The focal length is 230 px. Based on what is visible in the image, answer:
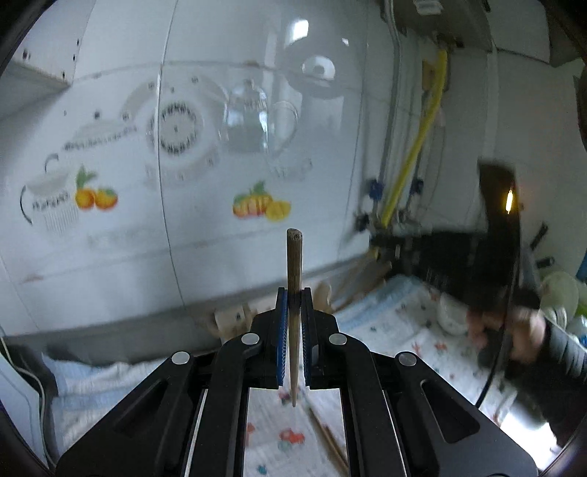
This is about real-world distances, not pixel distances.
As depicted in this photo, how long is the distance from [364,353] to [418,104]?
1.948ft

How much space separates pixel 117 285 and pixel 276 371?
0.320m

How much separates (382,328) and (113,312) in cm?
54.4

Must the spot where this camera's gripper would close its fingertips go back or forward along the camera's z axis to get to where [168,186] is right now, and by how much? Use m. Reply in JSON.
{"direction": "forward", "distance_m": 0.119}

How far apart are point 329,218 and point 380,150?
0.183m

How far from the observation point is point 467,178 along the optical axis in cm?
46.1

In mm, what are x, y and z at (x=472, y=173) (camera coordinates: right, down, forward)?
(469, -170, 445)

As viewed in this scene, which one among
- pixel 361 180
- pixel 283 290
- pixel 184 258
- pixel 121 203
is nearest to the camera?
pixel 283 290

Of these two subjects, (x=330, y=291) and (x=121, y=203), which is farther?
(x=330, y=291)

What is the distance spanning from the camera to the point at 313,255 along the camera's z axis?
1.487 feet

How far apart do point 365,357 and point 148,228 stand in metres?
0.293

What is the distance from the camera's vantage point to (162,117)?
207 millimetres

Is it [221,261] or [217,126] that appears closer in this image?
[217,126]

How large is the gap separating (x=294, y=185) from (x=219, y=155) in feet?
0.430

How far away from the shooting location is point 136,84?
16.7 centimetres

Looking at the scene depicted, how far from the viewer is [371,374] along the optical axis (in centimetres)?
6.0

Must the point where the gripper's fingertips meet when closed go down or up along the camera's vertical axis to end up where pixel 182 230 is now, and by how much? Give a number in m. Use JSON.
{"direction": "up", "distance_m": 0.043}

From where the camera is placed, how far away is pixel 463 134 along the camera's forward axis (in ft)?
1.414

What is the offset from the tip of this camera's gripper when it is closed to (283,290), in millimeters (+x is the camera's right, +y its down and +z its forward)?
(-6, -7, -12)

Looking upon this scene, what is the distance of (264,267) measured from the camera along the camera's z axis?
396mm

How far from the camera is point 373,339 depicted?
0.437 m

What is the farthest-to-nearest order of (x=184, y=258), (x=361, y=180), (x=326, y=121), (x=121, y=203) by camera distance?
(x=361, y=180) > (x=326, y=121) > (x=184, y=258) > (x=121, y=203)

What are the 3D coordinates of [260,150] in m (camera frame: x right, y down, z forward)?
(-0.049, -0.121, 0.298)

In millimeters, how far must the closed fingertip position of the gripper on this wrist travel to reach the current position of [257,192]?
227

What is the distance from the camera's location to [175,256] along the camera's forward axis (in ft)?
0.967

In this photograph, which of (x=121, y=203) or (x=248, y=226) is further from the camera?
(x=248, y=226)

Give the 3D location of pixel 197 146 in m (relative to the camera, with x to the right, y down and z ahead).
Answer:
(-0.122, -0.113, 0.249)
